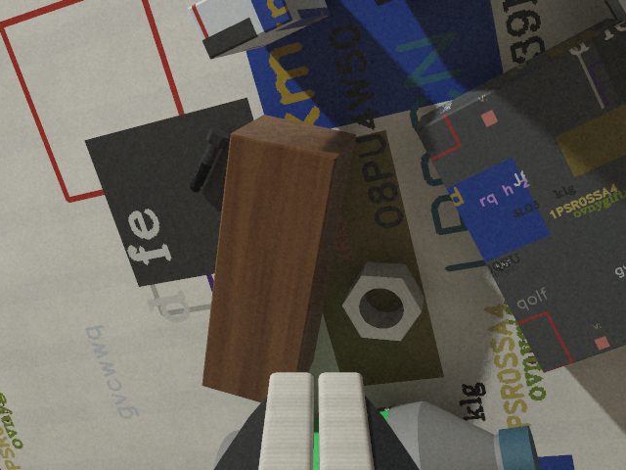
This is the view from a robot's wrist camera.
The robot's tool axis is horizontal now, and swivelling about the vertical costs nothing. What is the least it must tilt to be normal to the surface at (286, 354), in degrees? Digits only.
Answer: 90
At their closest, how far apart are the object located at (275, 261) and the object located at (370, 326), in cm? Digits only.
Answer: 1.1
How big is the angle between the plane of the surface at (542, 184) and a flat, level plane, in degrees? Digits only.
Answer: 0
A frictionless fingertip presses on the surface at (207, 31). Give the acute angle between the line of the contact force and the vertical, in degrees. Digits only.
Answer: 0
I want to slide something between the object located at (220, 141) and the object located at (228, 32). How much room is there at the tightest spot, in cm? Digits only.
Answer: 4.4
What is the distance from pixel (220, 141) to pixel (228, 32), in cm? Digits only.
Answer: 7.9
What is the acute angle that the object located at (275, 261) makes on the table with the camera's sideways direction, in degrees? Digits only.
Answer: 81
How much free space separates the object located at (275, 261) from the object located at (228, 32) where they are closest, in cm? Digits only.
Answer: 3.0
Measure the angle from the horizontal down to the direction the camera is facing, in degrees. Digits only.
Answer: 66
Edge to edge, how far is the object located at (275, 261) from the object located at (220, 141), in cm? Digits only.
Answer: 1.3
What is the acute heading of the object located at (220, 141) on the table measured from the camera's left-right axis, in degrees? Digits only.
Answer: 62
